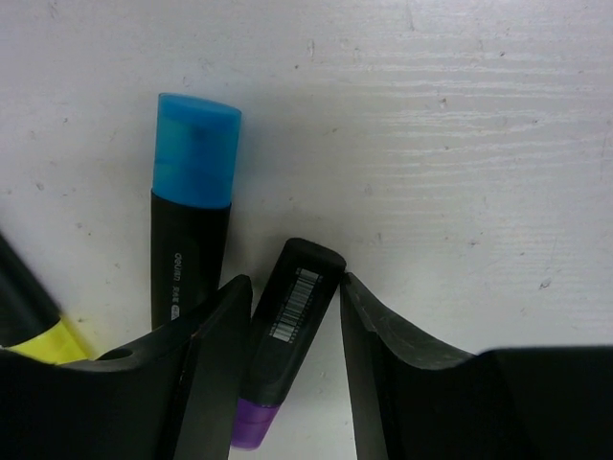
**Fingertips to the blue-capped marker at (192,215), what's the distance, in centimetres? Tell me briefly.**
The distance from the fingertips to the blue-capped marker at (192,215) is 4.8 centimetres.

